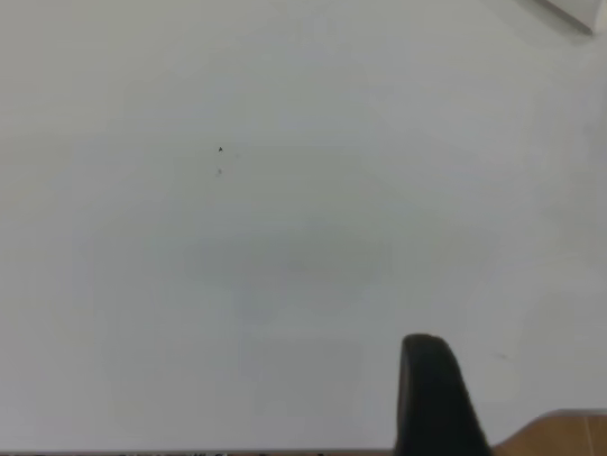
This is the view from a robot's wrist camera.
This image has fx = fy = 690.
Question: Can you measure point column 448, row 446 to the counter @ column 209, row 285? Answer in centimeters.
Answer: 43

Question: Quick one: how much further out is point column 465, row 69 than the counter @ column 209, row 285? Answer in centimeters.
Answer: 8

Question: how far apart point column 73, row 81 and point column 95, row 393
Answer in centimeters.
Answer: 27

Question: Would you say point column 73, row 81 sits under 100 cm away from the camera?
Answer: yep

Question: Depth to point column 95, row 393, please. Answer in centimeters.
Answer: 48

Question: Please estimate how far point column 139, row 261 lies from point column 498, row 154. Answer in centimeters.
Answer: 29

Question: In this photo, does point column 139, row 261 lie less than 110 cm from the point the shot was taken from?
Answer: yep

